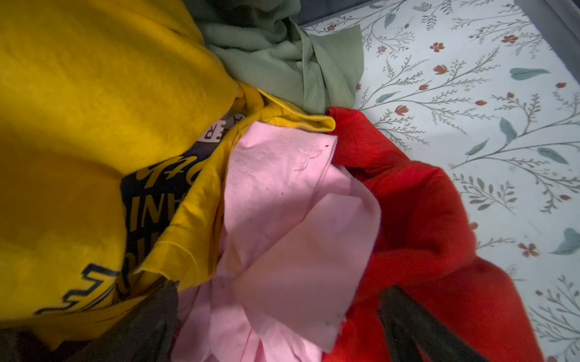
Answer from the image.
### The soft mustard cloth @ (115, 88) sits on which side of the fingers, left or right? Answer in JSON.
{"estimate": "left"}

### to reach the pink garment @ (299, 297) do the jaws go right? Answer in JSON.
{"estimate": true}

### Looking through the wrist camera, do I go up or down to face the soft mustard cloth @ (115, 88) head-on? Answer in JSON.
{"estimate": "up"}

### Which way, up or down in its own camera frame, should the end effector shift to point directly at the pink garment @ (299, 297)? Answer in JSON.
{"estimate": "down"}

